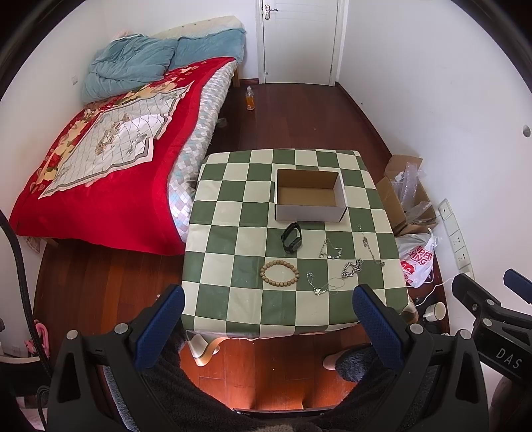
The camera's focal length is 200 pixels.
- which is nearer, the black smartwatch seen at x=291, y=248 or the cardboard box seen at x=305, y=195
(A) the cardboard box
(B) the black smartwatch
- B
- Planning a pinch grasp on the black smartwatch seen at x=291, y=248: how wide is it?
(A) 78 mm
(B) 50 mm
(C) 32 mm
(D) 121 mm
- B
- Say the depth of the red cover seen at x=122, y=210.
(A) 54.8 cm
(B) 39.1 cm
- A
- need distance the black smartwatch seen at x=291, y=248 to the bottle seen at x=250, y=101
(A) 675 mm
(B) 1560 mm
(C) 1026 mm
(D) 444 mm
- B
